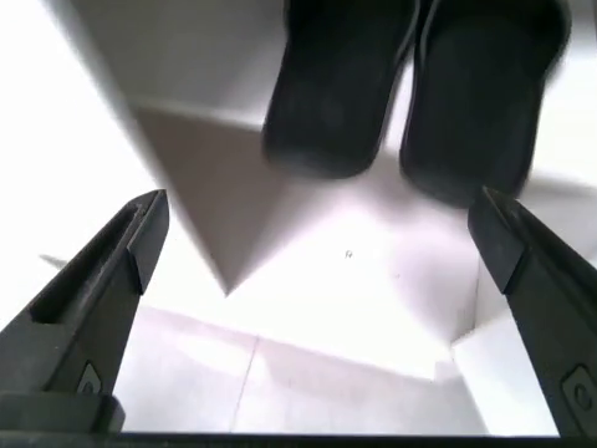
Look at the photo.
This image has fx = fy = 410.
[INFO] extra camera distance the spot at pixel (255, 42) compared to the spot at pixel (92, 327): 8 in.
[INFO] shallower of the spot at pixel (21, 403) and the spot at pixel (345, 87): The spot at pixel (21, 403).
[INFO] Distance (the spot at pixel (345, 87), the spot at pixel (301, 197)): 8 in.
